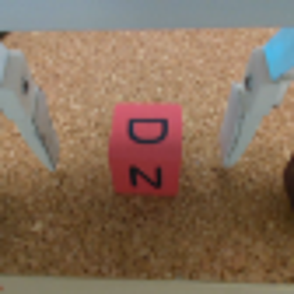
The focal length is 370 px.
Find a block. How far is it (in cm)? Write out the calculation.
Position in the image: (145, 148)
Edges: (145, 106), (145, 194)
Size in pixels = 194 - 106 = 88 px
True size ~ 4.5 cm
Depth = focal length * true size / size in pixels = 370 * 4.5 / 88 = 18.9 cm
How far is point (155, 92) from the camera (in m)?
0.242
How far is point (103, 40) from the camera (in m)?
0.275
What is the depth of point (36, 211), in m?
0.192
